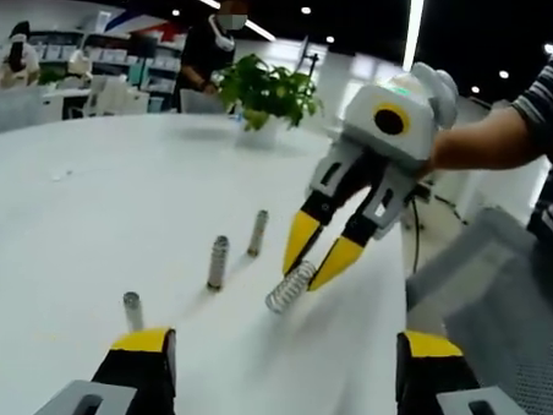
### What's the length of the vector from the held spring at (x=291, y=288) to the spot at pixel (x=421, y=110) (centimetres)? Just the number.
15.3

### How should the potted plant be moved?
Upright, holding the pot

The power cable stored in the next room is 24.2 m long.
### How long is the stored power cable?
24.2 m

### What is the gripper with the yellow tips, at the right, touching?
A metal coil spring

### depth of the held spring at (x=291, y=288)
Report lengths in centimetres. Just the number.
16.9

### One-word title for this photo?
Robotics

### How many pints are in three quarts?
There are six pints in three quarts.

